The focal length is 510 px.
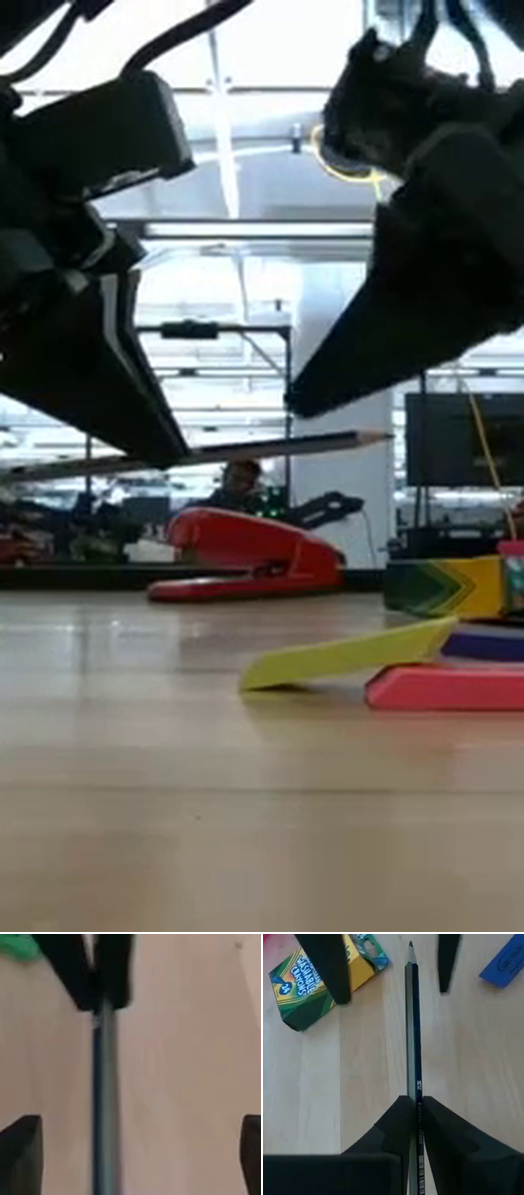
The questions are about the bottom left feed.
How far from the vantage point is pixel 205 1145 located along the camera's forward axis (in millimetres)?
211

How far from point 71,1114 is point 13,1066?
0.03 m

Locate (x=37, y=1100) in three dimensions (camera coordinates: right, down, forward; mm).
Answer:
(-38, 14, 205)

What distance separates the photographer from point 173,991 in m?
0.24

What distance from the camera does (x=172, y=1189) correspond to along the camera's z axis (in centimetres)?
20.0

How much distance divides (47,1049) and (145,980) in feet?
0.20

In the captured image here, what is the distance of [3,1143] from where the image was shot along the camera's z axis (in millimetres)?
87

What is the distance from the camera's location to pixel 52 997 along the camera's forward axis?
0.23m

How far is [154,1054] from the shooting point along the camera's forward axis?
0.740 ft

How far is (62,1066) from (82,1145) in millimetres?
35

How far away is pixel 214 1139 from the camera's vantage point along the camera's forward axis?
21.3 cm

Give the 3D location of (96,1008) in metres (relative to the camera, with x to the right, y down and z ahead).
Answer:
(-0.010, -0.017, 0.150)

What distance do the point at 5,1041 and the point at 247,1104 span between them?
107 mm

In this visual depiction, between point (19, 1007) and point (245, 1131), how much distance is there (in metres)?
0.14

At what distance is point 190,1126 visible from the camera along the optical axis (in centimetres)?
21.4

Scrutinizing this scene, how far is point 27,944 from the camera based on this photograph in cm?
23.3

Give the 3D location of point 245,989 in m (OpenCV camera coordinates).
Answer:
(0.056, -0.037, 0.252)
